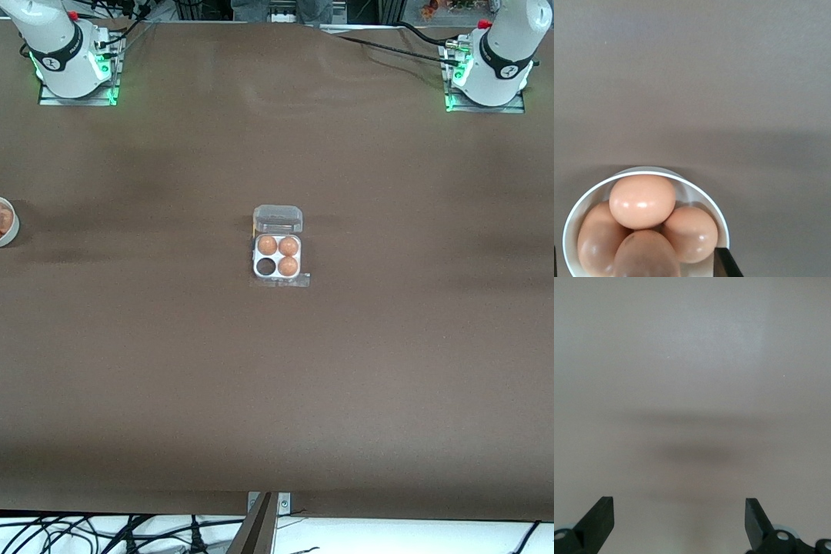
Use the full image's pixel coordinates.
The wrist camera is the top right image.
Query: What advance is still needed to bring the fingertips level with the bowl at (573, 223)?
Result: The remaining forward travel before the fingers are even with the bowl at (573, 223) is 1.3 inches.
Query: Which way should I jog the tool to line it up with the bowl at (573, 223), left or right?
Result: The side of the gripper that the bowl at (573, 223) is on is the left.
